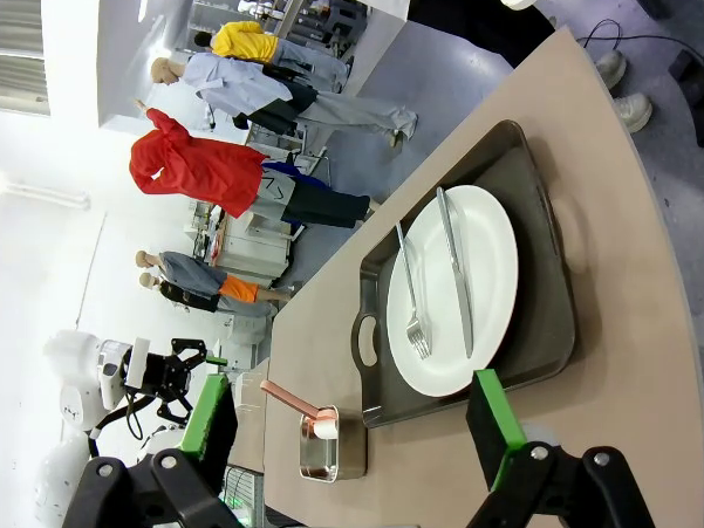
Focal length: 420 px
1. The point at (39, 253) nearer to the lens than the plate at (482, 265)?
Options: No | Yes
No
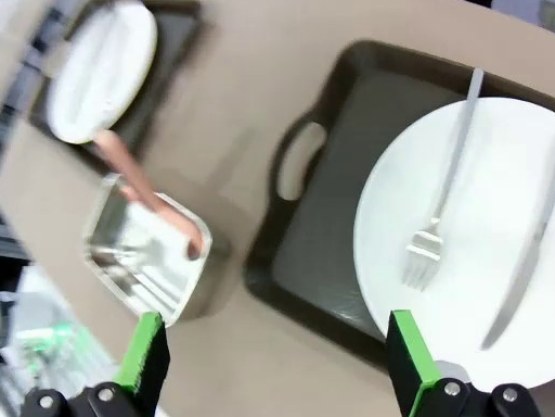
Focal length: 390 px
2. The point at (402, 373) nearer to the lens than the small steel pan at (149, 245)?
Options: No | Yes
Yes
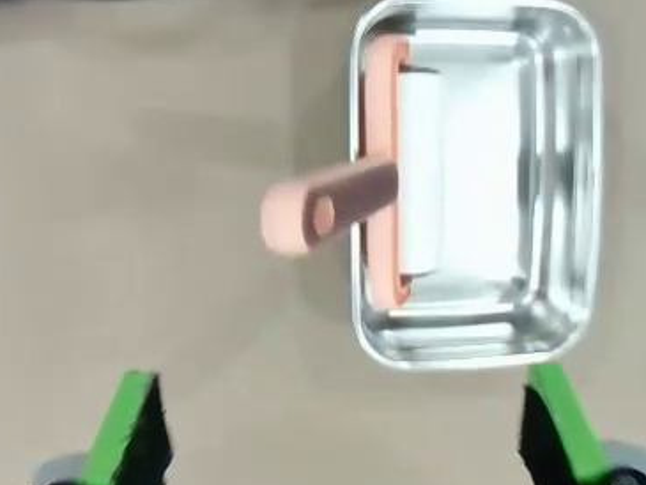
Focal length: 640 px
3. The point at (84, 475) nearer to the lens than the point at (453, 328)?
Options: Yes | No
Yes
